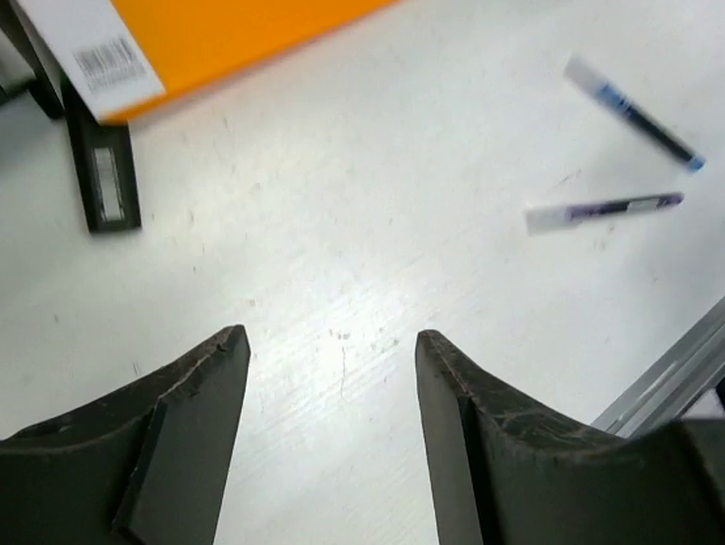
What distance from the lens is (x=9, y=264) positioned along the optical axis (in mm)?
231

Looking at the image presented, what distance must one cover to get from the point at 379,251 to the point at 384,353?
5.9 centimetres

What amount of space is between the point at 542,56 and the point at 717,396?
0.940ft

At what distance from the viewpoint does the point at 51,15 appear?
228 mm

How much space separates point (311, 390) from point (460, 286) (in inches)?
4.33

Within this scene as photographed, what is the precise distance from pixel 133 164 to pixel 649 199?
0.341 metres

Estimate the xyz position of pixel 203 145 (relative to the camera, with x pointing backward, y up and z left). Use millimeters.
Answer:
(-264, 66, 83)

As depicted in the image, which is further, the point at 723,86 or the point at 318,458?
the point at 723,86

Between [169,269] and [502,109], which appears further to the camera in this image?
[502,109]

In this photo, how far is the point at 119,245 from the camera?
0.248 meters

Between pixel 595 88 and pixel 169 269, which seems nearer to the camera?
pixel 169 269

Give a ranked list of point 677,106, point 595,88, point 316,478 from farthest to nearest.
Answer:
point 677,106
point 595,88
point 316,478

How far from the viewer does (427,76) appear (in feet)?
1.024

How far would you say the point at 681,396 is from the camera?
14.97 inches

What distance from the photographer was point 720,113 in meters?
0.402

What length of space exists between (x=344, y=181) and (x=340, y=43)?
0.078 meters

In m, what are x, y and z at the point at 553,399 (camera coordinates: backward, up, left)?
(-0.338, -0.083, -0.126)

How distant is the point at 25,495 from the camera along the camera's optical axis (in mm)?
50

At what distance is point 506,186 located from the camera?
12.99 inches

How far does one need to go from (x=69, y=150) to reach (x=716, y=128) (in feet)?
1.461

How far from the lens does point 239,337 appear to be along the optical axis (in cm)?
14.3

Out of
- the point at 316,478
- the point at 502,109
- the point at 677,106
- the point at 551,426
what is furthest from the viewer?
the point at 677,106

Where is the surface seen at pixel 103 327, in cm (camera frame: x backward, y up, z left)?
(-24.4, -2.7, 12.6)
